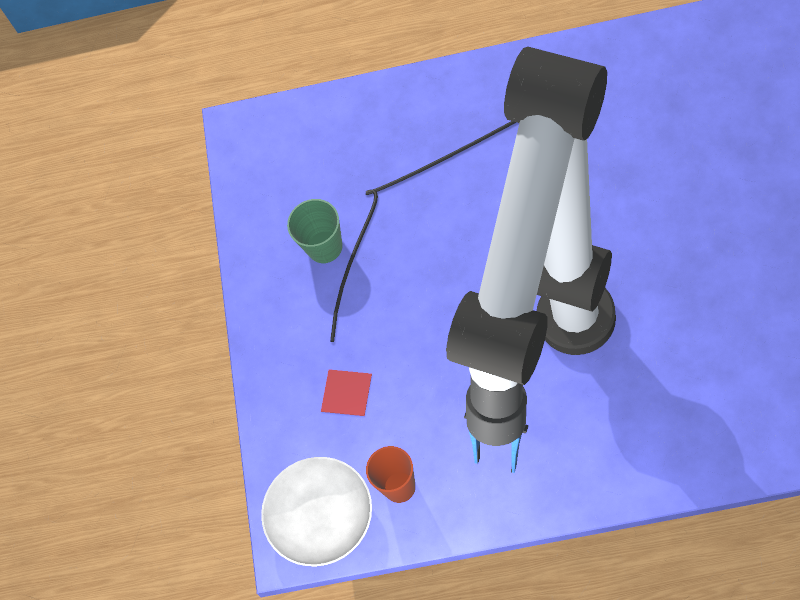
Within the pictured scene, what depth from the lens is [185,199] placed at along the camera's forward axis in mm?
3599

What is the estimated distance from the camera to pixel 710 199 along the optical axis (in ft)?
8.645

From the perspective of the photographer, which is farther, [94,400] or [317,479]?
[94,400]

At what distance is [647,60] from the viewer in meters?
2.753

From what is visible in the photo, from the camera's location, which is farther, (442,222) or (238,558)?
(238,558)

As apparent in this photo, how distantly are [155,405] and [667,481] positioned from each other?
4.318ft

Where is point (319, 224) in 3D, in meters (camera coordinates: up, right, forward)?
(0.124, -0.132, 2.703)

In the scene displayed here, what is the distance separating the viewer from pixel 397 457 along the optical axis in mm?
2484

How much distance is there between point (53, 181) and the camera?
3672mm

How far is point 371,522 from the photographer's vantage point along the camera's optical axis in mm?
2515

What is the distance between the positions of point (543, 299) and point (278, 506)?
0.522 metres

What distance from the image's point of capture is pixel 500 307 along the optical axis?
2.038m

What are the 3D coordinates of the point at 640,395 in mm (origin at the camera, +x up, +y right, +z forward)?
(-146, 369, 2525)

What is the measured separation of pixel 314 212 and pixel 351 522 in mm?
511

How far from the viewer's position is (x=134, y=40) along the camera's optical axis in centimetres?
378.7

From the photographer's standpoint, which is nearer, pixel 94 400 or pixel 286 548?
pixel 286 548

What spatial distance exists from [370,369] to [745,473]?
23.74 inches
